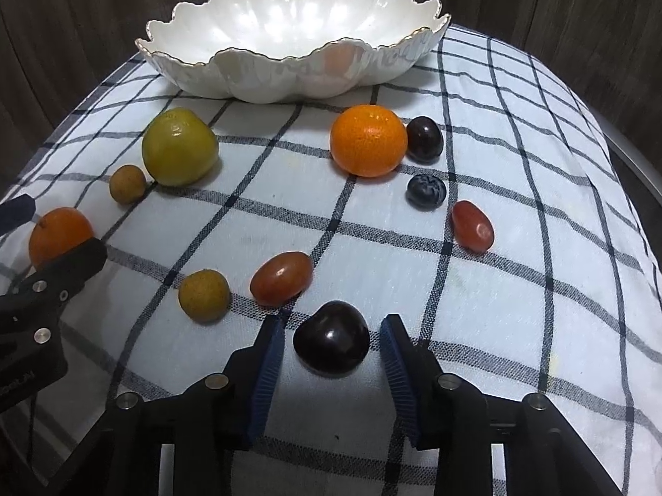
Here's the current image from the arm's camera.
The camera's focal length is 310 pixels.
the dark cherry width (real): 0.028 meters.
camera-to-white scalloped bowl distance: 0.161 meters.
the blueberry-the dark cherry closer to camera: The dark cherry.
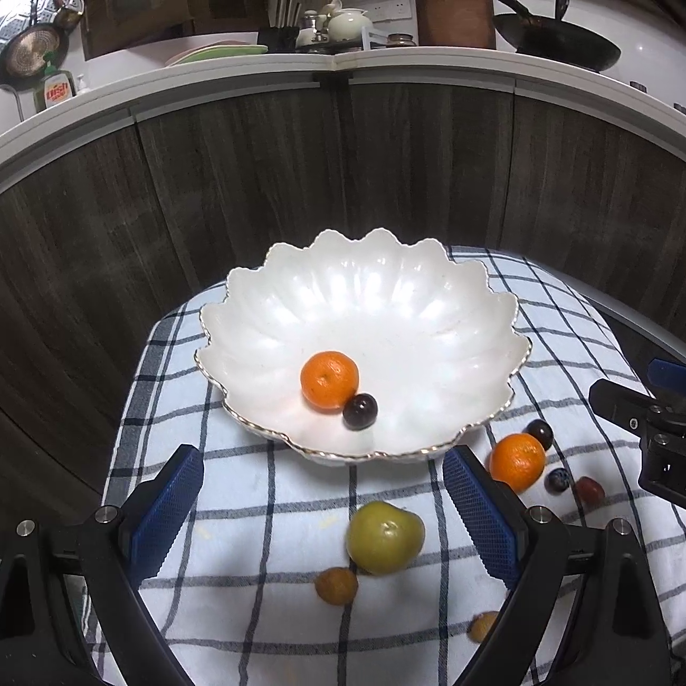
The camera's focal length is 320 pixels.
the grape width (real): 0.027 meters.
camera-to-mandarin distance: 0.245 meters.
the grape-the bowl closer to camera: The grape.
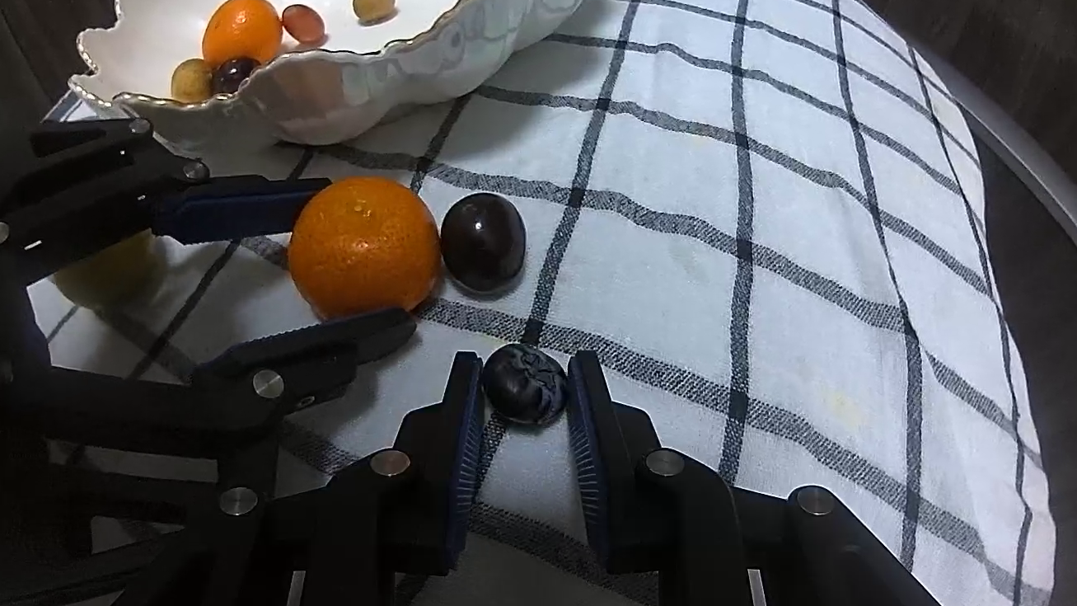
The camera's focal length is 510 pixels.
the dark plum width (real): 0.025 meters.
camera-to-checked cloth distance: 0.169 meters.
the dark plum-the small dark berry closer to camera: The small dark berry.
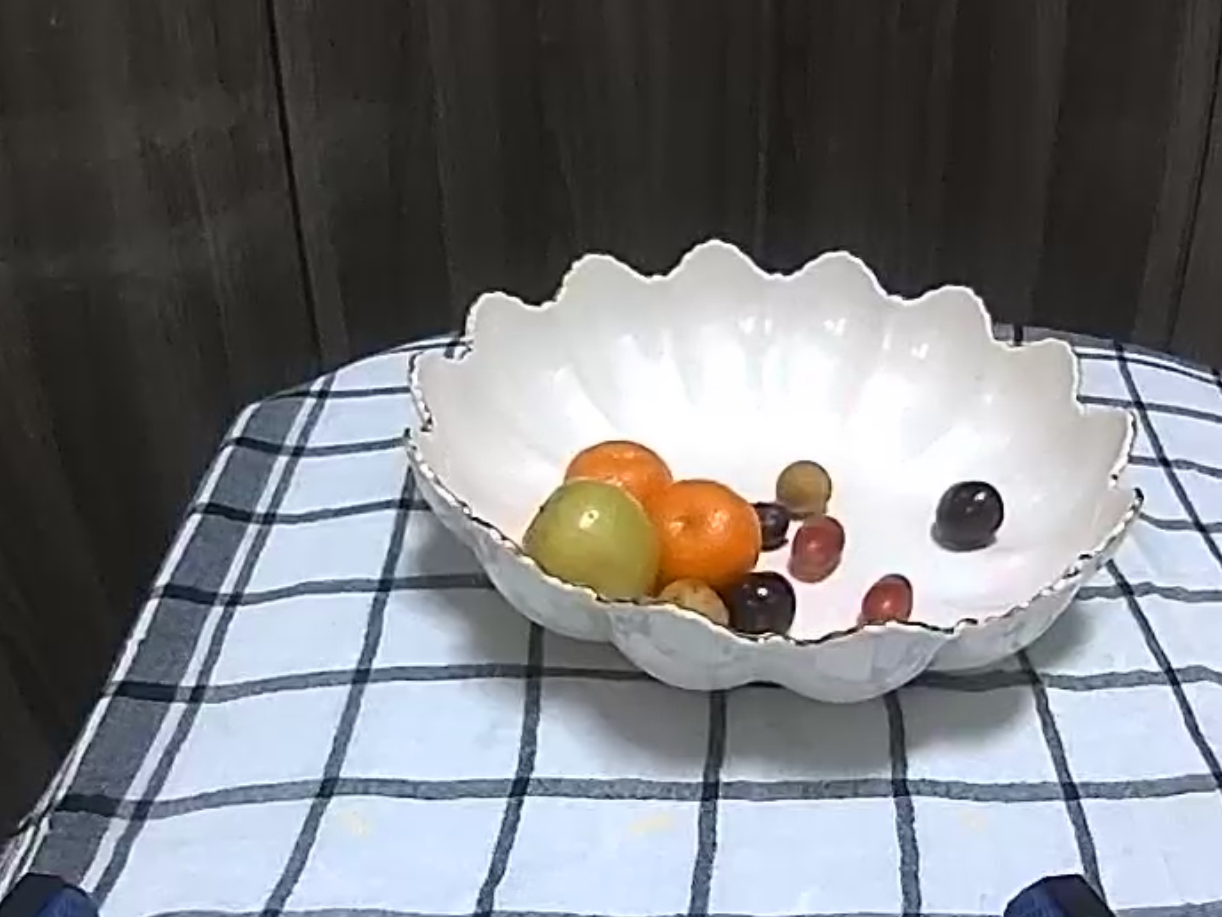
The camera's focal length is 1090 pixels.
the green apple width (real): 0.045 meters.
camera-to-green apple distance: 0.353 meters.
